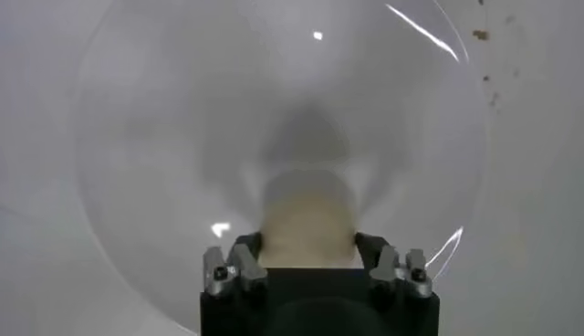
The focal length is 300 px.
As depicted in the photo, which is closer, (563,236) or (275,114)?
(275,114)

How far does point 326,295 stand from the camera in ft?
0.464

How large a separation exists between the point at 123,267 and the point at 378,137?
0.233 m

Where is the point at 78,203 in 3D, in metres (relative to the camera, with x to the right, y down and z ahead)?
(-0.171, 0.027, 0.234)

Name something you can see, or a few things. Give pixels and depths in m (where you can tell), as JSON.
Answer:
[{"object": "baozi", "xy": [308, 215]}, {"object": "plate", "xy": [182, 119], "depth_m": 0.236}]

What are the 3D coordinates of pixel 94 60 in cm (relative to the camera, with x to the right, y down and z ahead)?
(-15.3, -8.2, 22.5)

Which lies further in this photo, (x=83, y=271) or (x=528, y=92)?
(x=528, y=92)

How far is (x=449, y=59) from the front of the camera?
0.806 feet

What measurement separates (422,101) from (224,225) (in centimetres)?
19.3

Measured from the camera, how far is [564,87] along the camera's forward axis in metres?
0.273

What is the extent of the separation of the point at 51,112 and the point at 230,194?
15.2 cm

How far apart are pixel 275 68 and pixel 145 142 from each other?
119mm

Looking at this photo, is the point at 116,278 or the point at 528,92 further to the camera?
the point at 528,92

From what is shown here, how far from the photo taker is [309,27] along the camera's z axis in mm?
241

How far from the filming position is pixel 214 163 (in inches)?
9.44

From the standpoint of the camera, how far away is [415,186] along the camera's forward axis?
0.254m

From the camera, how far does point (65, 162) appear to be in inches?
9.16

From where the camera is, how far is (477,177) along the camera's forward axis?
25.7 centimetres
